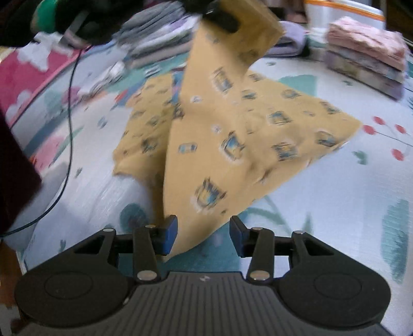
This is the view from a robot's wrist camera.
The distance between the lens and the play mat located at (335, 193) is 18.5 cm.
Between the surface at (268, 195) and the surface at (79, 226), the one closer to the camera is the surface at (268, 195).
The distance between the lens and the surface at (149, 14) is 46.3 cm.
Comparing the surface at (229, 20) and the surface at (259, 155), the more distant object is the surface at (259, 155).
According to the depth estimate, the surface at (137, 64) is 64.1 cm from the camera.
